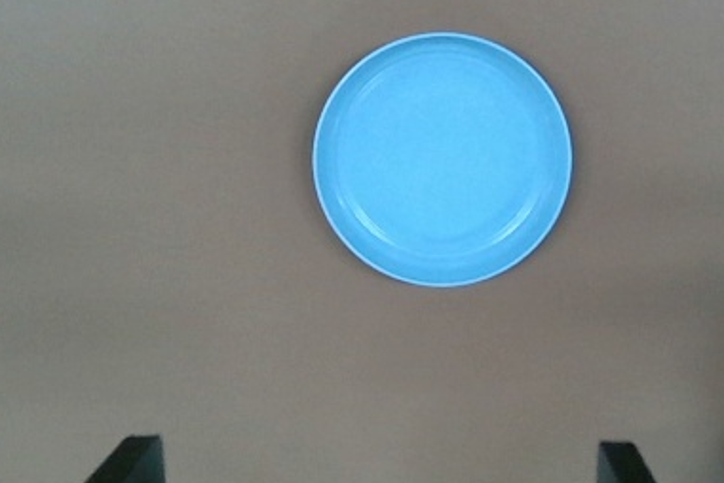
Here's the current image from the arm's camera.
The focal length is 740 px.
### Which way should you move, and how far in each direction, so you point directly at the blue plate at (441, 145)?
Right by 19 millimetres and up by 47 millimetres.

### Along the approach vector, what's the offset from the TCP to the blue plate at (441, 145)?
425 millimetres.

